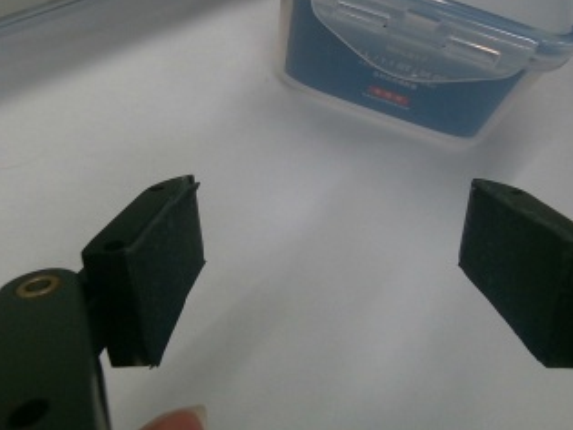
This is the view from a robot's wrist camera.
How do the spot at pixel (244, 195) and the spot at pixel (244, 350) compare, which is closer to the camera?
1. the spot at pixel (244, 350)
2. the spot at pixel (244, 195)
1. the spot at pixel (244, 350)
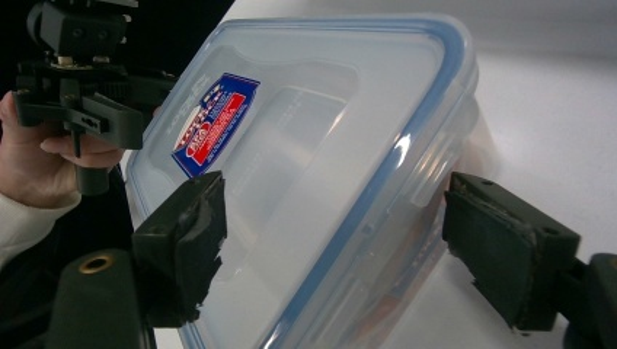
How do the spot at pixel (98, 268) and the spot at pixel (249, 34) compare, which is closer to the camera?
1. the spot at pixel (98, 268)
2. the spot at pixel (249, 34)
1. the spot at pixel (98, 268)
